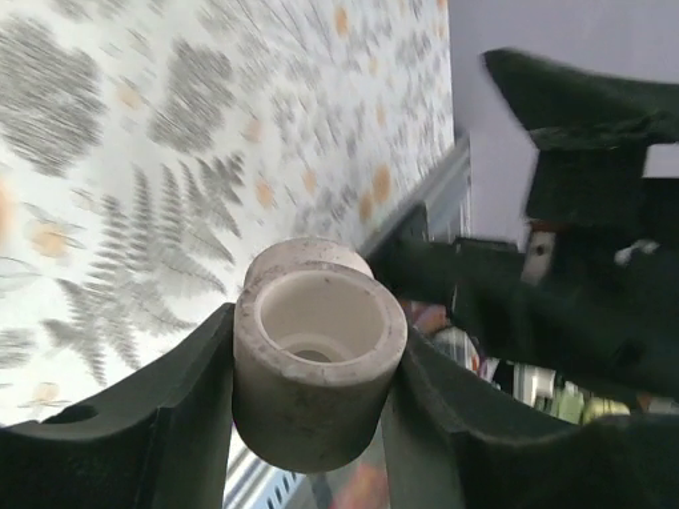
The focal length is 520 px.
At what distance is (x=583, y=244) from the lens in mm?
252

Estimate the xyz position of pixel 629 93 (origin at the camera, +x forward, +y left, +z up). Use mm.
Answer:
(225, -125, 69)

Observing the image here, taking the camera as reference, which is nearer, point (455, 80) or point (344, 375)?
point (344, 375)

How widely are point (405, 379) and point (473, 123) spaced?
716 mm

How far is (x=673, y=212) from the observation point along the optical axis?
0.770 ft

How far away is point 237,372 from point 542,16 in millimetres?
672

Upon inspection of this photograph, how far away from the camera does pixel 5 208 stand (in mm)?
201

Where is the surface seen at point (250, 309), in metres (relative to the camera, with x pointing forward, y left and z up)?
(0.109, 0.019, -0.012)

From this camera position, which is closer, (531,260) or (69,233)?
(69,233)

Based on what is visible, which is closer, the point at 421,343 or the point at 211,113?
the point at 421,343

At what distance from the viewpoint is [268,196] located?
1.167 ft

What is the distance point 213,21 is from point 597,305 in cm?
24.7

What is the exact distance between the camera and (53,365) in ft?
0.75

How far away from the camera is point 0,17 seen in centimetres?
19.1

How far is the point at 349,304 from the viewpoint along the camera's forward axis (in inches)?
4.73

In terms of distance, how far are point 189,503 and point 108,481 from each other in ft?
0.10

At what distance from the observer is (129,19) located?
0.24 m

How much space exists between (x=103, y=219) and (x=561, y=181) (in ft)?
0.73

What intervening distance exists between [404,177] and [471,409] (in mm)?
503

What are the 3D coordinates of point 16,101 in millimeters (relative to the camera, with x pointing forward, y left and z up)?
(200, 129, 61)

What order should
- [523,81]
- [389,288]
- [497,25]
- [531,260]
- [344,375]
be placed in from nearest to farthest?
[344,375], [523,81], [531,260], [389,288], [497,25]

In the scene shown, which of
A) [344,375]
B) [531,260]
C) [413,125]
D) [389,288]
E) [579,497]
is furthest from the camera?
[413,125]

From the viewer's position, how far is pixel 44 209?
0.708 ft
